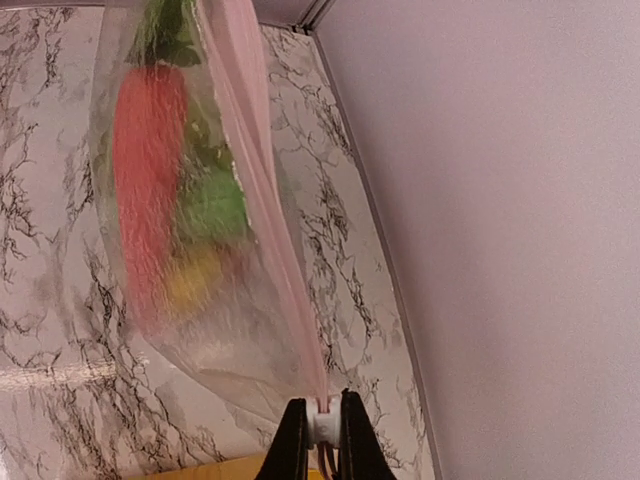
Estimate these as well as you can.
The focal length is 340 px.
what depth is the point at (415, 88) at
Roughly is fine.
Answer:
48 centimeters.
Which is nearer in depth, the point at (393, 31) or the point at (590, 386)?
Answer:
The point at (590, 386).
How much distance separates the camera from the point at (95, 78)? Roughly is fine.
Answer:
37 centimeters.
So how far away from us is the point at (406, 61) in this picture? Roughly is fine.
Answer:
48 centimeters.
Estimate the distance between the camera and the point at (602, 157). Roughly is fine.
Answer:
27 centimeters.
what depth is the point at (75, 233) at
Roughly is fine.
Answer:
31 centimeters.
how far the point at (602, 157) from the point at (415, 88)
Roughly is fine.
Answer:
29 centimeters.
